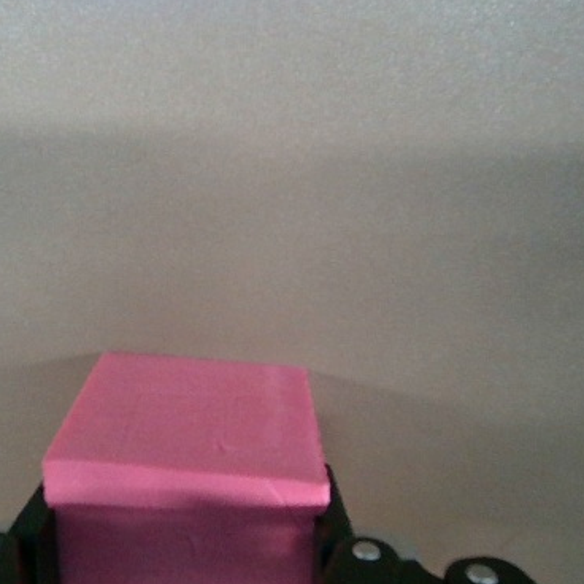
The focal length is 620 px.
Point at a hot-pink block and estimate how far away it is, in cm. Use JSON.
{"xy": [184, 475], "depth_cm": 12.8}
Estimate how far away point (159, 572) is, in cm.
13.4
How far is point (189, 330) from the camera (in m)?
0.18
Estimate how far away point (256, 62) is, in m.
0.15
